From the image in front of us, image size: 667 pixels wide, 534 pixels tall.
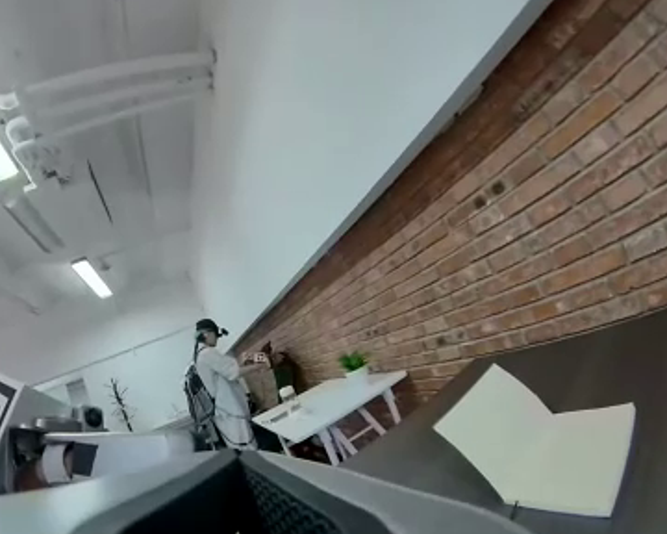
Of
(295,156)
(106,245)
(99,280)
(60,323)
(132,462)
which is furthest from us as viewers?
(60,323)

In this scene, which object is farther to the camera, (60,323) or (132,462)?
(60,323)

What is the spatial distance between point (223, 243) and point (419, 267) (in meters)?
1.90

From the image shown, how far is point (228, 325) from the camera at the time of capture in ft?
10.78

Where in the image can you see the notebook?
(540,438)

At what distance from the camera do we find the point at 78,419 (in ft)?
0.44

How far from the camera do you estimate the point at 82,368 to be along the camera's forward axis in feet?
9.73

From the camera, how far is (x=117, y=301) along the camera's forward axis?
3.65 m

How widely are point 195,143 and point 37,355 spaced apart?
409.9 centimetres

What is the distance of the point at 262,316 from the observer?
235.4 cm

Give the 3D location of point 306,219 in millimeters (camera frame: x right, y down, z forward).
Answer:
(-119, -220, 1325)

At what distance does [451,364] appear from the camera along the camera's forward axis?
106.0 centimetres

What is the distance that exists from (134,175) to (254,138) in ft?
5.11

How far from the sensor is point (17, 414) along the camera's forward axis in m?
0.09

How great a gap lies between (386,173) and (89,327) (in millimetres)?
4746

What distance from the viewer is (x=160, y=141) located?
203.8 centimetres

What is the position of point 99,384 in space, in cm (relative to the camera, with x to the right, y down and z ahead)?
(-350.0, 174.9, 303.0)

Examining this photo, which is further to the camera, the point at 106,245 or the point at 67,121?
the point at 106,245
